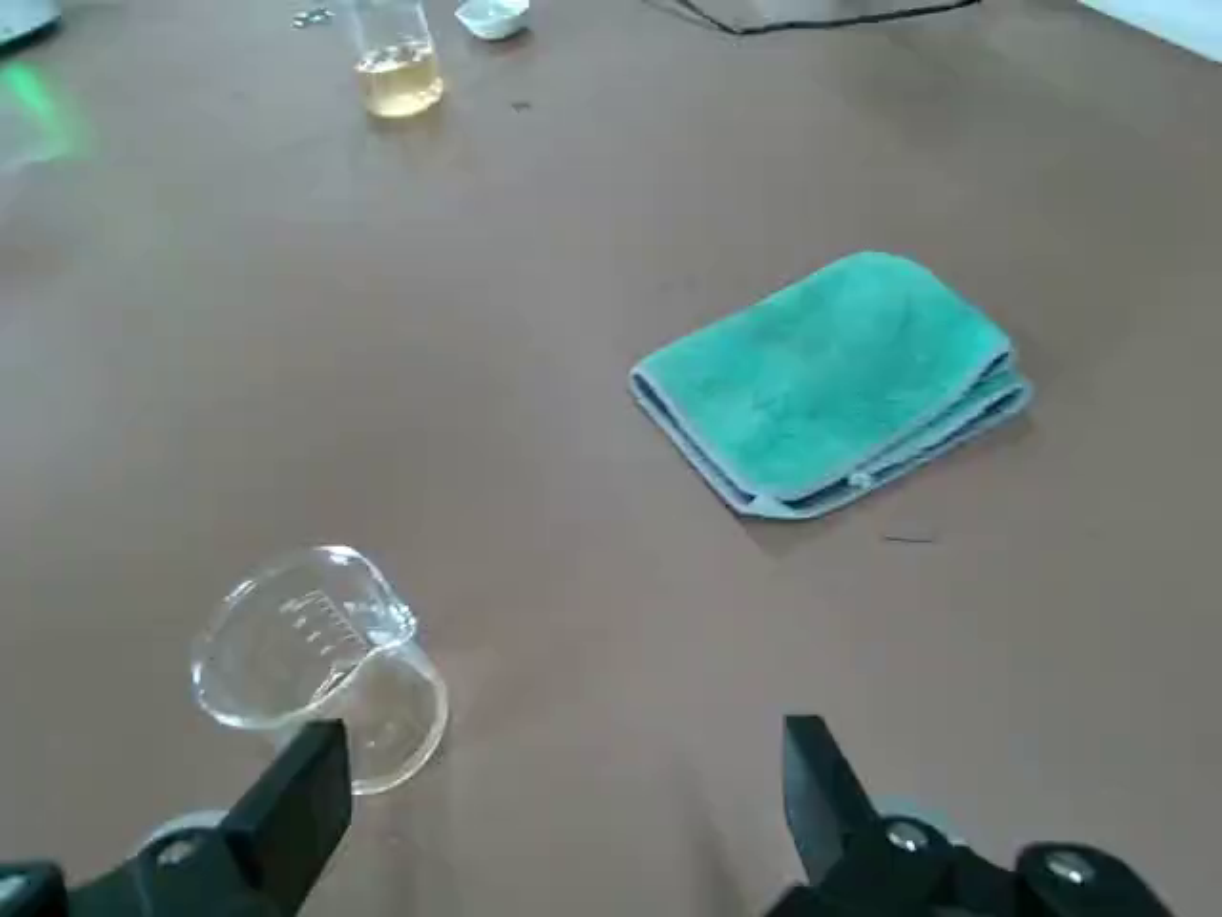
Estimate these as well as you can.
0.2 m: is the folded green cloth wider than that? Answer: No
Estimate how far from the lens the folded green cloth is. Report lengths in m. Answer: 0.330
